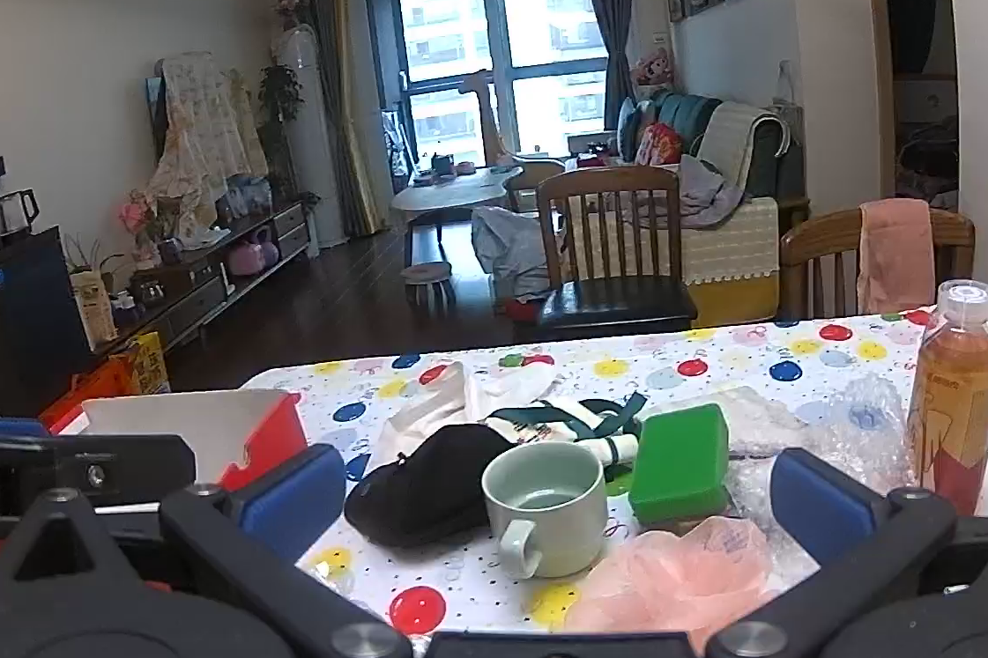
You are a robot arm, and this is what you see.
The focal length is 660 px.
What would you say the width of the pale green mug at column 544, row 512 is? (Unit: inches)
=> 3.1
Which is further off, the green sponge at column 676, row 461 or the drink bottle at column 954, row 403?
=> green sponge
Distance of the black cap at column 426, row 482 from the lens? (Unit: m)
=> 0.482
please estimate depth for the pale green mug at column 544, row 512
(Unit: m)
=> 0.412
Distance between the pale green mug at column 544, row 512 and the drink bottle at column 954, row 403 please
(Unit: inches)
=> 11.2
